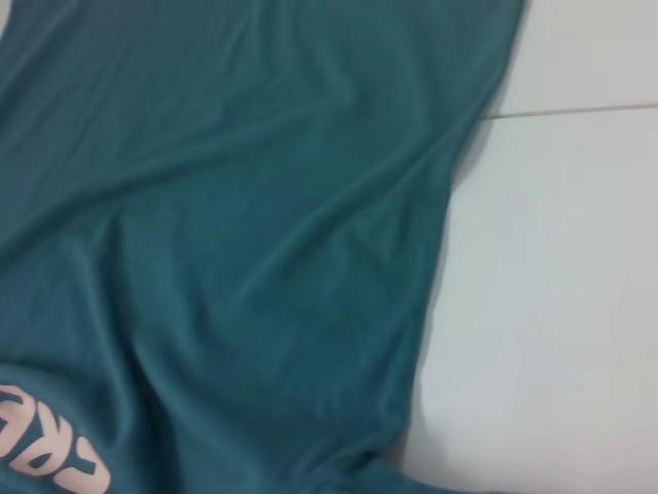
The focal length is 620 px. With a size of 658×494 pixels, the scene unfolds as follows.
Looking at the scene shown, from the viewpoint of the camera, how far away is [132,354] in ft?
1.254

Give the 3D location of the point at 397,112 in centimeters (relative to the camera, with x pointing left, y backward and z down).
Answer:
(-4.1, -41.2, -9.0)

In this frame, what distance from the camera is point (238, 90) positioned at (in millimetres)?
483

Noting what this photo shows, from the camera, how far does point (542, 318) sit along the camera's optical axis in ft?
1.015

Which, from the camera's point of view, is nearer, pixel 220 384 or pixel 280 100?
pixel 220 384

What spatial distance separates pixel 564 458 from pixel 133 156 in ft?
1.213

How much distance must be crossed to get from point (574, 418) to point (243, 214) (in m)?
0.235

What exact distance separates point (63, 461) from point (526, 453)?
0.257m

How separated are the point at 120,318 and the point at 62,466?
9.2cm

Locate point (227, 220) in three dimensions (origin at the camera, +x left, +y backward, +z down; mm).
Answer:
(72, -415, -19)

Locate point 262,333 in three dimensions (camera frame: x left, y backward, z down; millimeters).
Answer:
(42, -358, 49)

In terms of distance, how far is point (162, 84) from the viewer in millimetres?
521

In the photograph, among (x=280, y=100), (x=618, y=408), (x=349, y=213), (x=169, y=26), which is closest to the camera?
(x=618, y=408)

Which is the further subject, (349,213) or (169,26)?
(169,26)

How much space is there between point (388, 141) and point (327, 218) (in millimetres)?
66

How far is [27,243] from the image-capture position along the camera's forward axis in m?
0.472

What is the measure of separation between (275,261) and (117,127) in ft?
0.721

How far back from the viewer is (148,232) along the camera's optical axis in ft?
1.427

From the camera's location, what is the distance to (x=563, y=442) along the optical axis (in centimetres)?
27.8

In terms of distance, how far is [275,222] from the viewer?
15.73 inches

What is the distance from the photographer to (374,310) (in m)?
0.341

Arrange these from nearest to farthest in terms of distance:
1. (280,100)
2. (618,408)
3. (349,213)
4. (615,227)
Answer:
(618,408)
(615,227)
(349,213)
(280,100)

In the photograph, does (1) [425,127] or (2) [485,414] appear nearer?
(2) [485,414]
